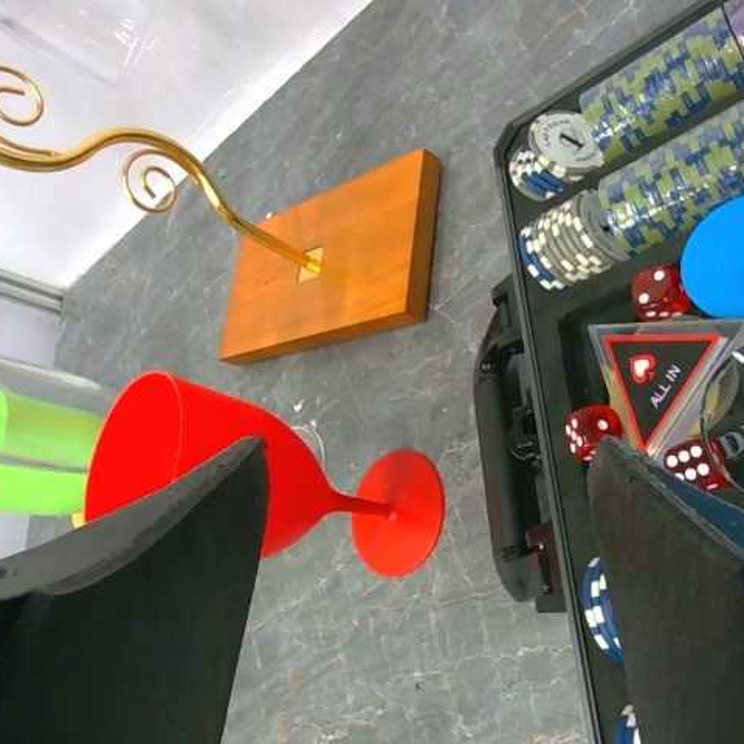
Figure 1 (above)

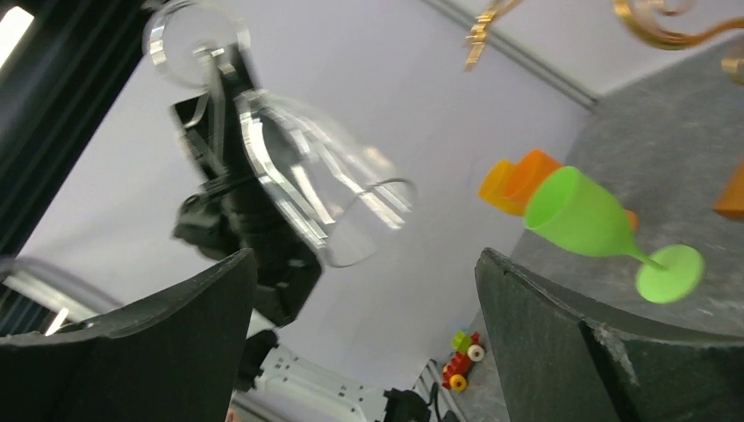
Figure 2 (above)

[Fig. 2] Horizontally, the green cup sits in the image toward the right.
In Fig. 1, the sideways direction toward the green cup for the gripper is left.
